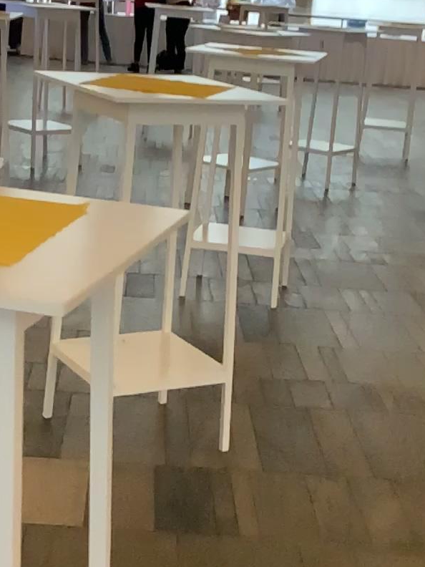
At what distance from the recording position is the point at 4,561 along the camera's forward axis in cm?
151

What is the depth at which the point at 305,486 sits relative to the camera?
11.9 ft

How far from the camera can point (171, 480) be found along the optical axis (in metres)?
3.53

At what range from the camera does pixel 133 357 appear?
3859 millimetres

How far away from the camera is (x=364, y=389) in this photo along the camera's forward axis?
4.49 meters

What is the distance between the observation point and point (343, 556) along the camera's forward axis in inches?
126

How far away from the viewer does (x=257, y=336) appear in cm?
497

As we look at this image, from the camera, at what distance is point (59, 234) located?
1.54m
